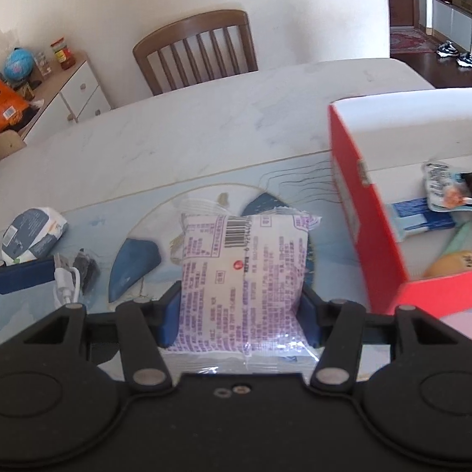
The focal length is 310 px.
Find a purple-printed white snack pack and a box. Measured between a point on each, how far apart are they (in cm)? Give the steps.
Purple-printed white snack pack: pixel (243, 268), depth ≈ 12.9 cm
Box: pixel (382, 138), depth ≈ 33.0 cm
Difference in the image plane ≈ 19.8 cm
Depth difference = 33.0 − 12.9 = 20.1 cm
Straight-line distance = √(difference in the image plane² + depth difference²) = √(19.8² + 20.1²) = 28.2 cm
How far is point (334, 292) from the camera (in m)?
0.29
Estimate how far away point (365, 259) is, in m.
0.27
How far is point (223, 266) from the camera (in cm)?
13.1
